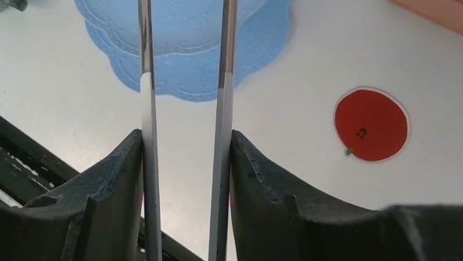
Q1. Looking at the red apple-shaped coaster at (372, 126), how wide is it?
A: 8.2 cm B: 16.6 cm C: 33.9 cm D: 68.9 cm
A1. A: 8.2 cm

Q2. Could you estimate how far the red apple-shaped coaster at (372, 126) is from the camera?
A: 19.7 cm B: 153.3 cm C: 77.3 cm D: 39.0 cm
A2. D: 39.0 cm

